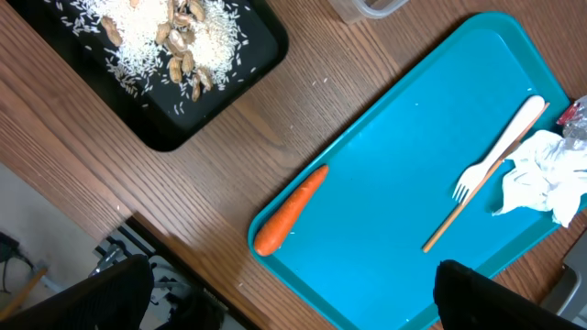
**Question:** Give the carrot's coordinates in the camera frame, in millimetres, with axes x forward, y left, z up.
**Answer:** [360, 28, -83]

